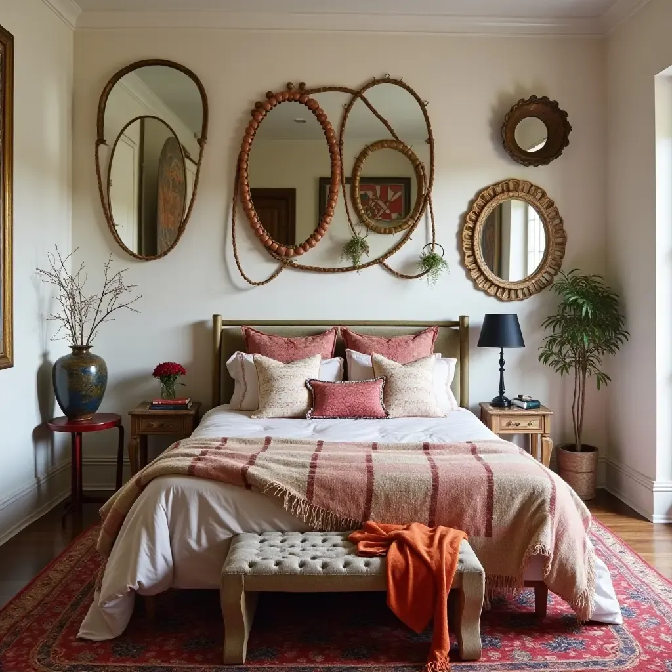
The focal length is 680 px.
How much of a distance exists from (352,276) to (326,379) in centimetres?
84

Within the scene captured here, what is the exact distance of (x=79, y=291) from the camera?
4.68m

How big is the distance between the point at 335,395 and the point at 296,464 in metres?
1.23

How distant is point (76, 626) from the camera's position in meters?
2.75

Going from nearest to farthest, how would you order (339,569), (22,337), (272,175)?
(339,569) < (22,337) < (272,175)

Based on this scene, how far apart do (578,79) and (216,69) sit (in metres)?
2.58

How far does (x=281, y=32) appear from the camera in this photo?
15.6 feet

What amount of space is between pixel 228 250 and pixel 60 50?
1712 millimetres

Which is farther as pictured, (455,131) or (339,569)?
(455,131)

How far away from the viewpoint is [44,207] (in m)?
4.34

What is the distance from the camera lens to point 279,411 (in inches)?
162

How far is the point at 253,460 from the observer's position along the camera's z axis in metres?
2.94

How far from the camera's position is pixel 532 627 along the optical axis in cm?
277

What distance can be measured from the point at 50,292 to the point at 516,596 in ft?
11.1

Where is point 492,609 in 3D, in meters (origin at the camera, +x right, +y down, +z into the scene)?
(0.68, 1.18, 2.93)

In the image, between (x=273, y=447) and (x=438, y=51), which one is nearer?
(x=273, y=447)

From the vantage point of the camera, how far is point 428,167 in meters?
4.85

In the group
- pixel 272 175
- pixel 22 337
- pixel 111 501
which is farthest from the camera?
pixel 272 175

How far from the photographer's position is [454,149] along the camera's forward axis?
4.85m

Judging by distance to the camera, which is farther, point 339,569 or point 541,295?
point 541,295

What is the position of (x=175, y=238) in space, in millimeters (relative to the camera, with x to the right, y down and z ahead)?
(-1135, -689, 4785)

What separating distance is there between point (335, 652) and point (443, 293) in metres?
2.87

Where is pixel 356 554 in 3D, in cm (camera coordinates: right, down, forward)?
(7, 82, 253)
